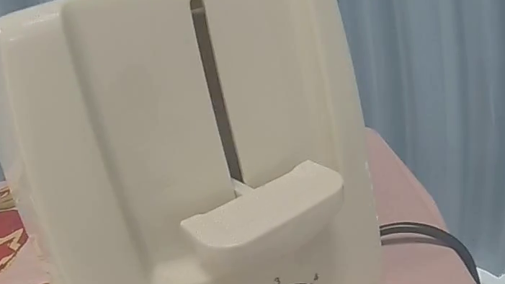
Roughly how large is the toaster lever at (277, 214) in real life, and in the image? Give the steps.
True size ≈ 4.8 cm
Opposite edges: (195, 251), (343, 185)
Size in the image = sqrt((343 - 195)^2 + (251 - 185)^2) = 162 px
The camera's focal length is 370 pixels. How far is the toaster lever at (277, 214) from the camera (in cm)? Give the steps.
Distance from the camera = focal length * true size / size in the image = 370 * 4.8 / 162 = 11.0 cm
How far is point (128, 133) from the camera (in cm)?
9.4
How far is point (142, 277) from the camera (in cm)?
10.2
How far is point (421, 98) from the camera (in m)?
0.934
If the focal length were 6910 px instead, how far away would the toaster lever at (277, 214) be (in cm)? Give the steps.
Distance from the camera = focal length * true size / size in the image = 6910 * 4.8 / 162 = 204.7 cm
